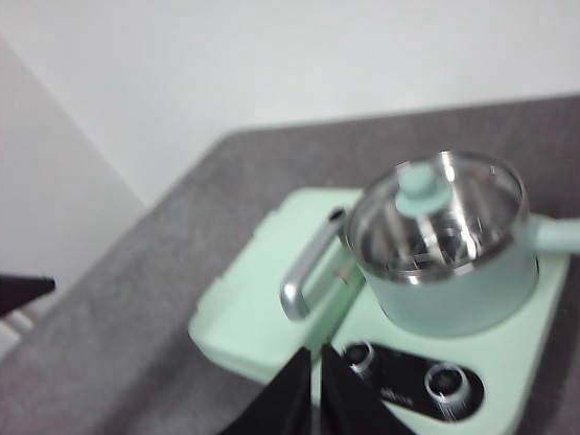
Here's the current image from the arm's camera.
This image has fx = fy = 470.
> Which side should I shove the knob at (x=445, y=381) from, right or left, so it slides out of the frame across the closer side edge?
a. right b. left
b
> A caption banner slides in from one edge of the photo. From which edge, top or bottom, must it come to cover the lid at (x=445, y=211) before the knob at (x=445, y=381)?
a. top b. bottom
a
> Would someone be mistaken to describe the knob at (x=445, y=381) as bigger than the lid at (x=445, y=211)?
a. no b. yes
b
